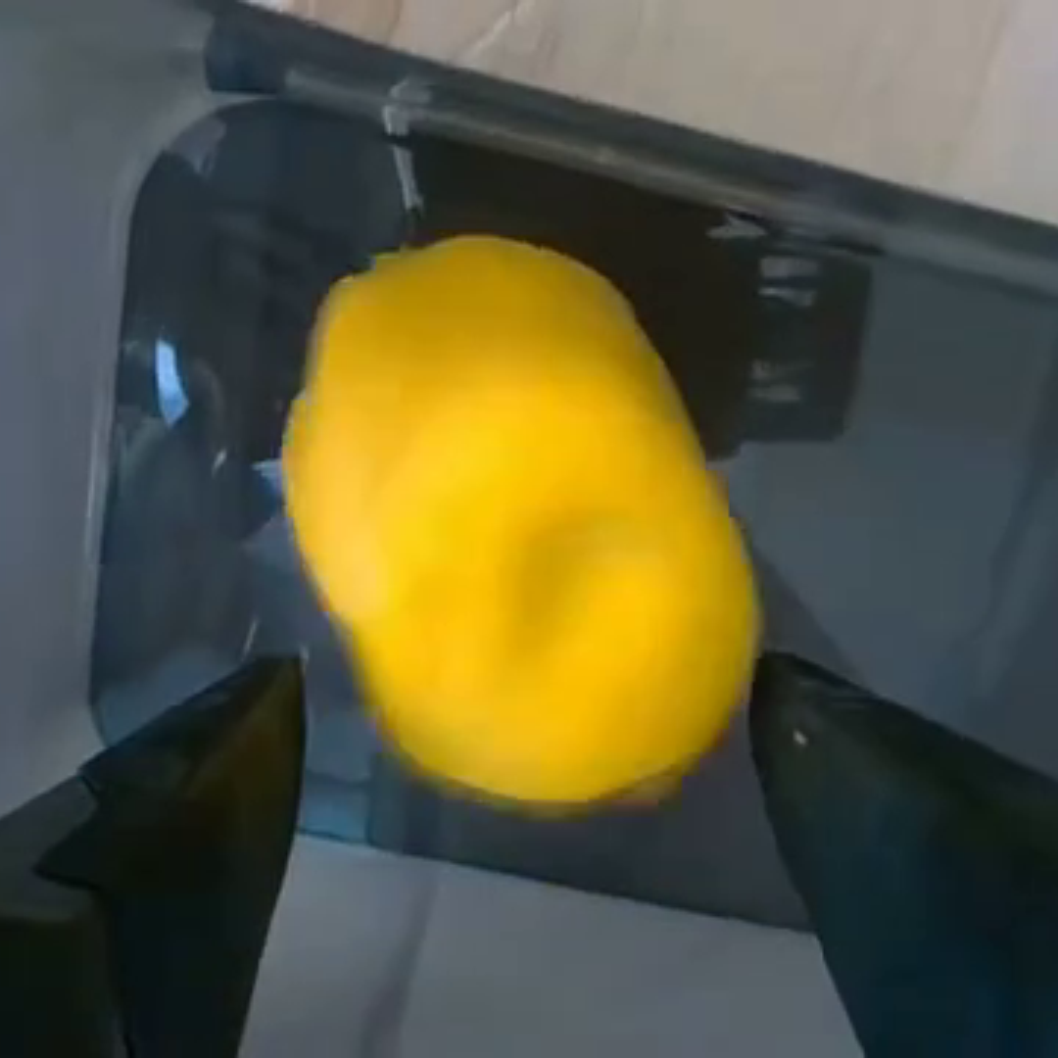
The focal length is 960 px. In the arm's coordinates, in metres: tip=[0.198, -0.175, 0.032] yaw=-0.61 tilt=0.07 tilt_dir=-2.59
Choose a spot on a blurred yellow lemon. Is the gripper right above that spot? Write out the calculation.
Blurred yellow lemon: at (521, 515)
Going straight down, the gripper lands at: (541, 703)
Gap right in the picture ≈ -0.003 m
Gap up in the picture ≈ 0.025 m
Picture right, in the arm's axes = (cos(yaw), sin(yaw)) = (cos(-0.61), sin(-0.61)) = (0.820, -0.573)
Picture up, in the arm's axes = (-sin(yaw), cos(yaw)) = (0.573, 0.820)
Move = gap right × picture right + gap up × picture up = -0.003 × (0.820, -0.573) + 0.025 × (0.573, 0.820) = (0.012, 0.022) m
Target = tip + move = (0.198, -0.175) + (0.012, 0.022) = (0.210, -0.153) m
Distance to move = √(0.012² + 0.022²) = 0.025 m
Lined up (within 0.02 m)? 0.025 ≥ 0.02, so no
